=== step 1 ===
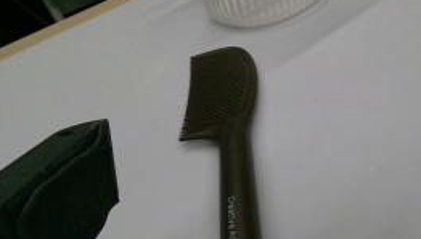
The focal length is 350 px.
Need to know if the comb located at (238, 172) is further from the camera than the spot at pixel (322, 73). no
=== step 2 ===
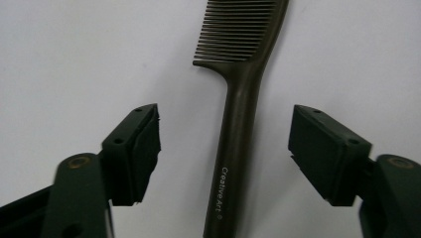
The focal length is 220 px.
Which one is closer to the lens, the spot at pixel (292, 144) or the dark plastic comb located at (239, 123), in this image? the spot at pixel (292, 144)
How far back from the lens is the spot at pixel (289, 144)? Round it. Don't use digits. ten centimetres
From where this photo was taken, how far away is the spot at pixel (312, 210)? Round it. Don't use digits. thirteen centimetres
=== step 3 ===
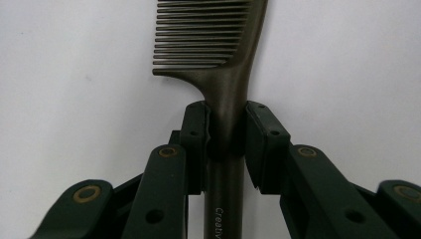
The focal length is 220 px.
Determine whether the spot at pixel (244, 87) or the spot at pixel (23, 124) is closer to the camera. the spot at pixel (244, 87)
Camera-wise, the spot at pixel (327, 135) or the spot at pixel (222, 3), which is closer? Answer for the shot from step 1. the spot at pixel (327, 135)
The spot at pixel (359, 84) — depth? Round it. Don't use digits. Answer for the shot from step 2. twelve centimetres
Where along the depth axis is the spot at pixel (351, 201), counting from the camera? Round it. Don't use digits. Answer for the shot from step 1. sixteen centimetres
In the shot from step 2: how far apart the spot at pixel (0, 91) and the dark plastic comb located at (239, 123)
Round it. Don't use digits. twenty-one centimetres
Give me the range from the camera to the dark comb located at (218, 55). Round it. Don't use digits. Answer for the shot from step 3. nine centimetres
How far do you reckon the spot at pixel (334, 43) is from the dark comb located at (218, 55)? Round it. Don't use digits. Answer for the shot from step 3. six centimetres
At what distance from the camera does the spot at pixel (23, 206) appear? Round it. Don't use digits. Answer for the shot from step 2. six centimetres
